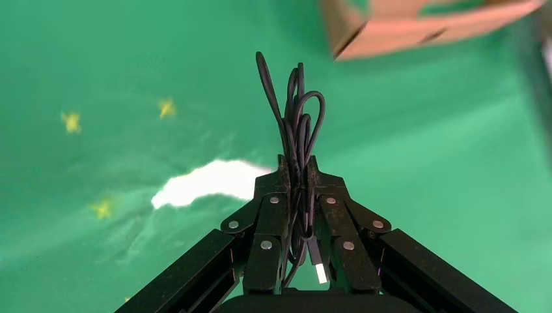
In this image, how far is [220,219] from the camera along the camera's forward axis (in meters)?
0.22

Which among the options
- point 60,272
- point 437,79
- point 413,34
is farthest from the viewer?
point 437,79

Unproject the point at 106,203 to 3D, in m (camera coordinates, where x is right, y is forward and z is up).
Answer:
(-0.125, 0.206, -0.032)

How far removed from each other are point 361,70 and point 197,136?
155 millimetres

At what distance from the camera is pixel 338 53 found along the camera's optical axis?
24.1cm

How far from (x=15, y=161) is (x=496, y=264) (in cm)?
40.7

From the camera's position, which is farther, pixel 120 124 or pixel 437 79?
pixel 437 79

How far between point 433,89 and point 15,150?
0.34m

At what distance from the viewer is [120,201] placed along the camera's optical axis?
20.8 cm

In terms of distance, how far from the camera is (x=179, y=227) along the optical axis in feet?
0.70

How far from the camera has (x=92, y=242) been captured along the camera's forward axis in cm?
20.2

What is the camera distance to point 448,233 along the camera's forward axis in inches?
10.16

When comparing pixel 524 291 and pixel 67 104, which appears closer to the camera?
pixel 67 104

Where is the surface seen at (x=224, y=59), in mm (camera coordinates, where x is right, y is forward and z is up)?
(-44, 232, 82)

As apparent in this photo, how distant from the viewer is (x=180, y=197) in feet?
0.71

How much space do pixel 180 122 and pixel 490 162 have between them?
28.8cm

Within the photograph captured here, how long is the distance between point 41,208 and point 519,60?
44.6cm

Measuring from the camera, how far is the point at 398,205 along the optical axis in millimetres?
251

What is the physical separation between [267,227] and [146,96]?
0.17m

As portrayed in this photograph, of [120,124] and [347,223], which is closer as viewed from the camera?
[347,223]

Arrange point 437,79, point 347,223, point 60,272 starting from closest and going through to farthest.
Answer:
point 347,223
point 60,272
point 437,79

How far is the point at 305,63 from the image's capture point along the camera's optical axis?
24.5 centimetres

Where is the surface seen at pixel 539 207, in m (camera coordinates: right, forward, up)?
(0.260, 0.279, -0.047)
